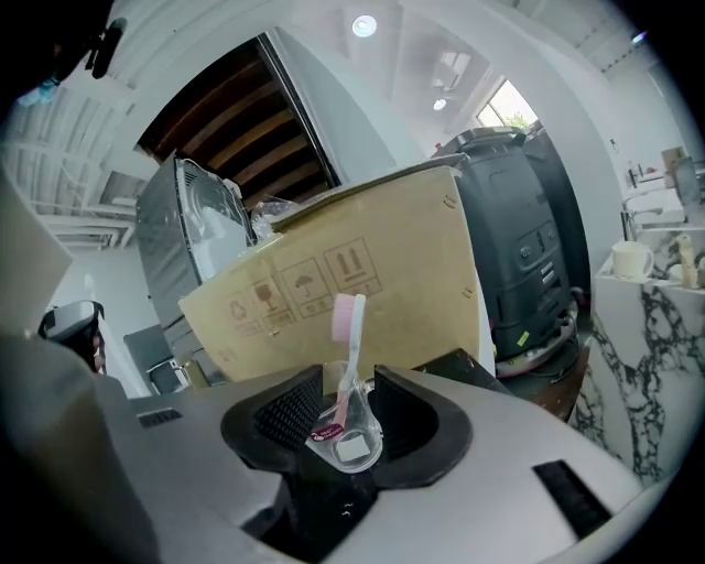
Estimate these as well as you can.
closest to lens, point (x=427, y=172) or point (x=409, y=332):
point (x=427, y=172)
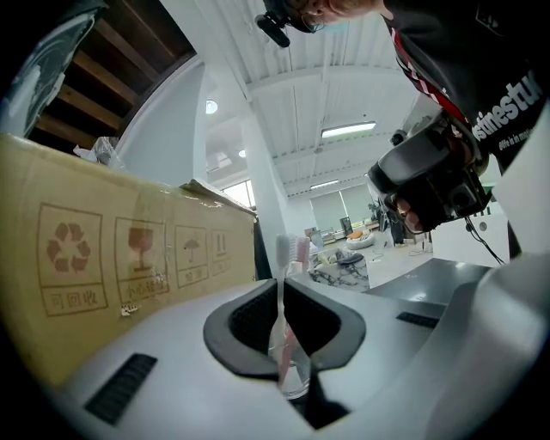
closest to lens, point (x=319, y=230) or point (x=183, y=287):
point (x=183, y=287)
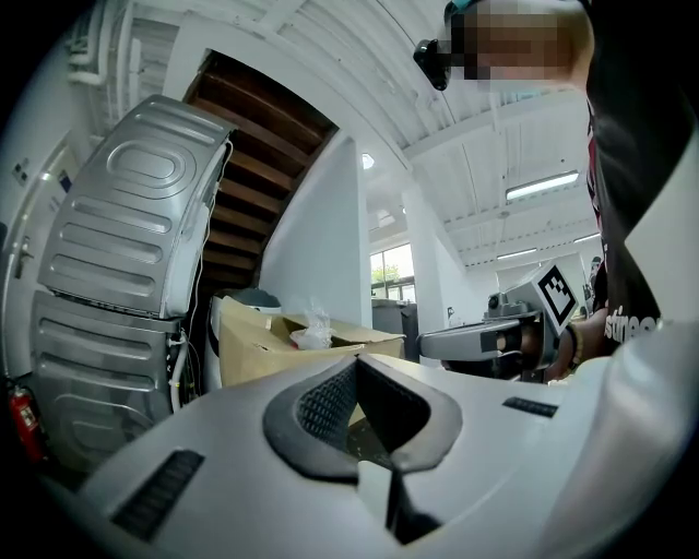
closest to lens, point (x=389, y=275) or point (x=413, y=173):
point (x=413, y=173)
